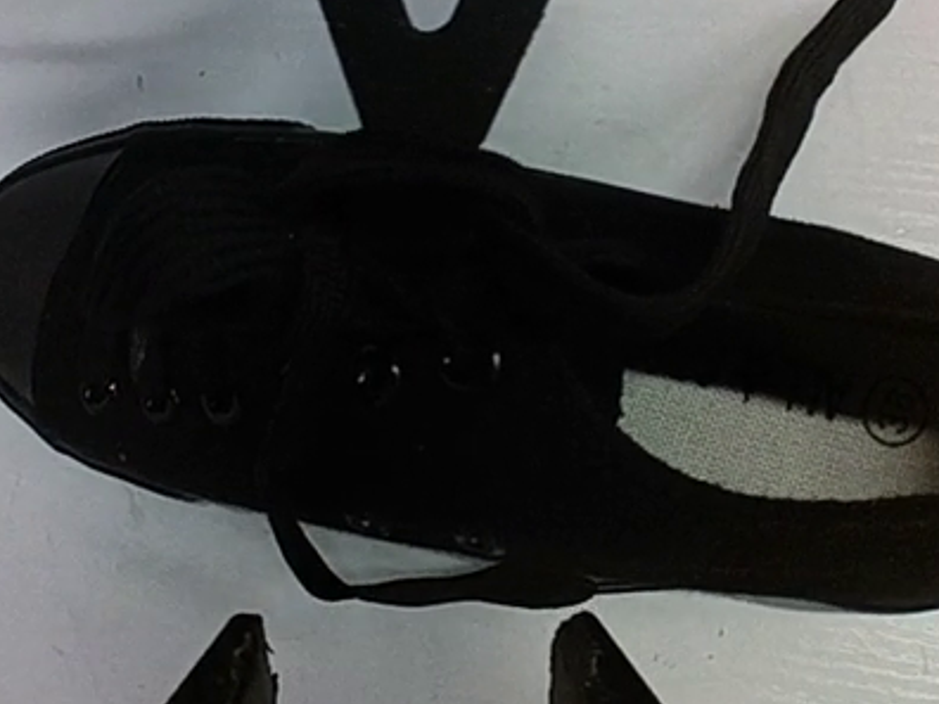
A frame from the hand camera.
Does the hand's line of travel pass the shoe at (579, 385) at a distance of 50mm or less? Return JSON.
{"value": true}
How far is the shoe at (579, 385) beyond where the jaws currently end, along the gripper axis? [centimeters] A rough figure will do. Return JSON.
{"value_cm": 3}
